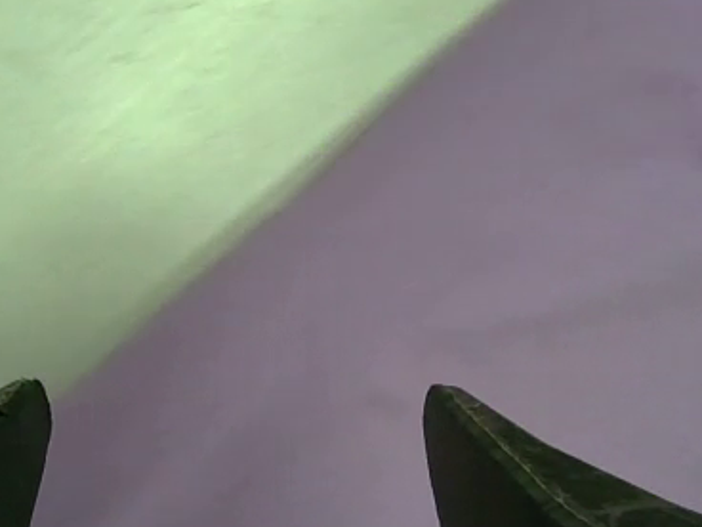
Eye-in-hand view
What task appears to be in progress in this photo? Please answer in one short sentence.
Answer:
The gripper appears to be open and holding nothing, but the specific task is not clear from the view.
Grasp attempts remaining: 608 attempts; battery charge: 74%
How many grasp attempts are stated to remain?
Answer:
608 attempts
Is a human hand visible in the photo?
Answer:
No, none is visible.
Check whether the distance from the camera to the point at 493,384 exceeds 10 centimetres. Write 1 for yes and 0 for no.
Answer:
1
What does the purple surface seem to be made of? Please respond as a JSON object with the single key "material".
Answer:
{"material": "fabric"}
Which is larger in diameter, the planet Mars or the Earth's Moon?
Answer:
The planet Mars
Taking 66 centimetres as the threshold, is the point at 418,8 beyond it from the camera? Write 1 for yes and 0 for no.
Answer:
0
